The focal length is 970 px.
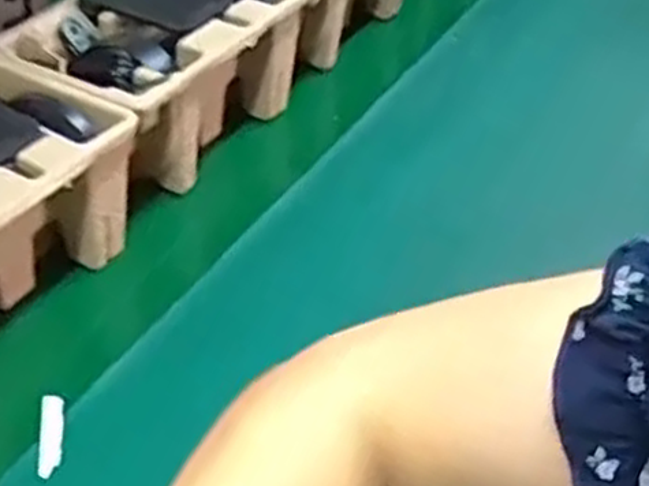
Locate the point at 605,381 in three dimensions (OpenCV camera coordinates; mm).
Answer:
(84, 41, 291)

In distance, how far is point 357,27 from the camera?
0.963m

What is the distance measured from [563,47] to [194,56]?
38.9 centimetres

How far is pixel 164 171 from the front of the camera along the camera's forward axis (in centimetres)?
72.1

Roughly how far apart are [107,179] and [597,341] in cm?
39.6

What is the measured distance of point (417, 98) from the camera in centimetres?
86.0

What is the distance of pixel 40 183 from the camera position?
1.834 ft

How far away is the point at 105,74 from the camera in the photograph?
648 mm

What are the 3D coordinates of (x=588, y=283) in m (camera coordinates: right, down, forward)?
(0.091, 0.014, 0.340)

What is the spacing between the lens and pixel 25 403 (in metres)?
0.607

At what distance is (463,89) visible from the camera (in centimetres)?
88.0

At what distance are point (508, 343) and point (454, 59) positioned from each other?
0.571 metres

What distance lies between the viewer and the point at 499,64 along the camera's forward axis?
88.9 cm

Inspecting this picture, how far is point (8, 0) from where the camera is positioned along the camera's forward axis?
865 mm

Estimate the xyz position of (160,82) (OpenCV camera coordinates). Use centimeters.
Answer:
(-11.0, -10.8, 64.6)

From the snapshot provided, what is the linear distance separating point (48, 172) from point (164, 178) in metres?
0.163
